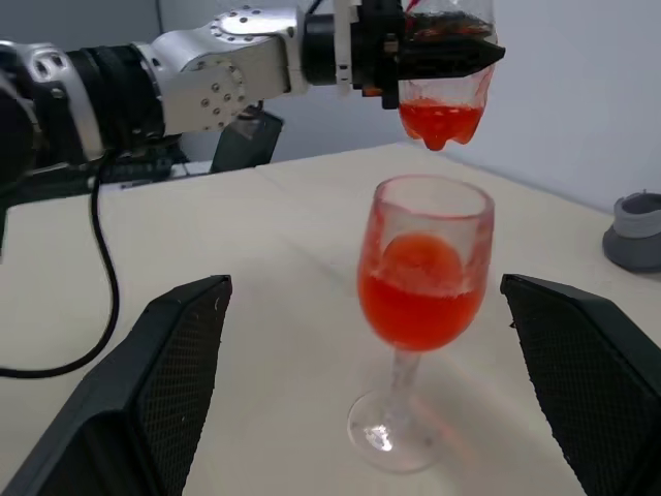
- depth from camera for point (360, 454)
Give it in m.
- The depth is 0.274 m.
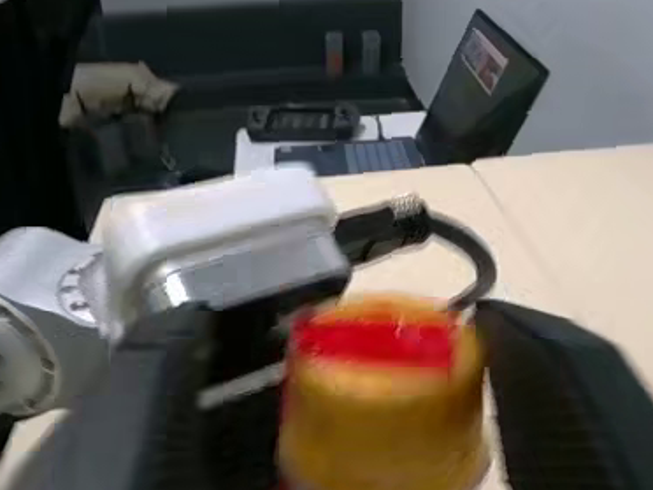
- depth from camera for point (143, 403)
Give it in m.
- The depth is 0.071 m.
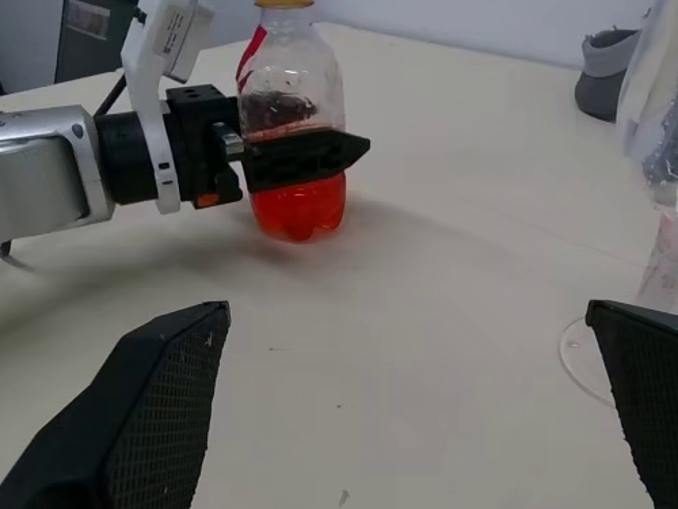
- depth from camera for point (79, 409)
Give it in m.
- The depth is 0.064 m.
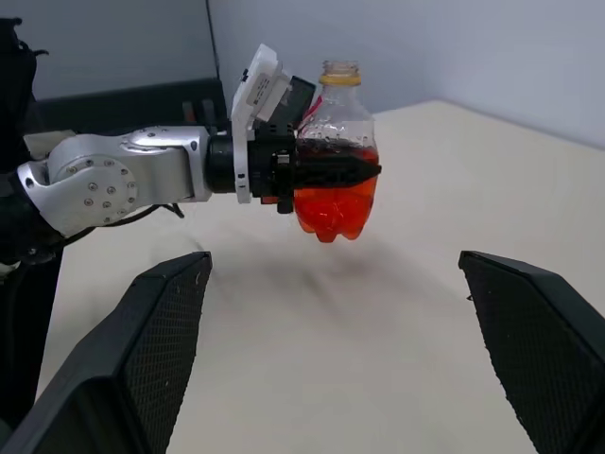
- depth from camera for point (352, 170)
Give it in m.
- The depth is 0.295 m.
